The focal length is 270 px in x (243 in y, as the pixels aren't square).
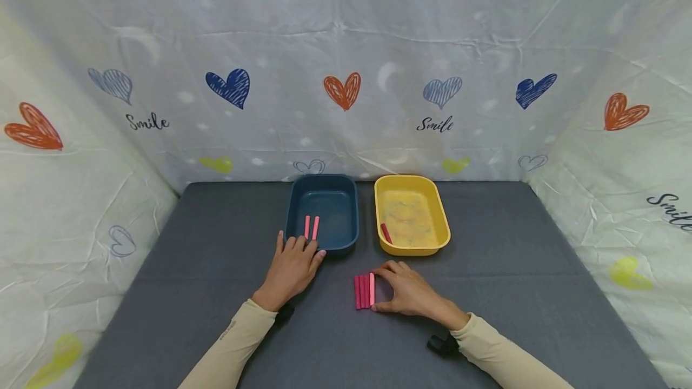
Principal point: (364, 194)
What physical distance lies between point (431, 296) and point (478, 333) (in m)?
0.09

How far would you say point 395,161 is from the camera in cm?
69.7

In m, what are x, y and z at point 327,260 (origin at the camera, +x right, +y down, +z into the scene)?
(-0.083, 0.166, 0.603)

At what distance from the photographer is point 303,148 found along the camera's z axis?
2.059 feet

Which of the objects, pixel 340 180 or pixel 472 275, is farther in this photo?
pixel 340 180

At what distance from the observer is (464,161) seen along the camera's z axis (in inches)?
28.43

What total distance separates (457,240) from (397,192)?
214 mm

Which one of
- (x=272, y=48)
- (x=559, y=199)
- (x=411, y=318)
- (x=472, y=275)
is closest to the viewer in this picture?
(x=272, y=48)

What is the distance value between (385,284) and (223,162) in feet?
1.67

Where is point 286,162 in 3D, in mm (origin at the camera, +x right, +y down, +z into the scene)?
(-193, -89, 663)

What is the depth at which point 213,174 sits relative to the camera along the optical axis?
714 millimetres

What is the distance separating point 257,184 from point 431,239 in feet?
1.72

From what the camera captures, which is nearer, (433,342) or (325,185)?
(433,342)

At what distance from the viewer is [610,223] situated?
0.58 meters

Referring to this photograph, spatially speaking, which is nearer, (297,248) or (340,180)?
(297,248)

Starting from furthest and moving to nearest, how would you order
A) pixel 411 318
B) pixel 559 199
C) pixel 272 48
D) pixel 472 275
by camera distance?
1. pixel 559 199
2. pixel 472 275
3. pixel 411 318
4. pixel 272 48

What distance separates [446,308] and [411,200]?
13.72 inches

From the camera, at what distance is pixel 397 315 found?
0.52 meters

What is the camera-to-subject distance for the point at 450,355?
470 millimetres

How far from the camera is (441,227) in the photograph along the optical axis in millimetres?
677

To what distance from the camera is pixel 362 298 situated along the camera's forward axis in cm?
54.2

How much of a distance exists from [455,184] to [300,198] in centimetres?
45.7

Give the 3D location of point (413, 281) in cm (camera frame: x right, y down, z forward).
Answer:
(9.3, 18.1, 49.9)
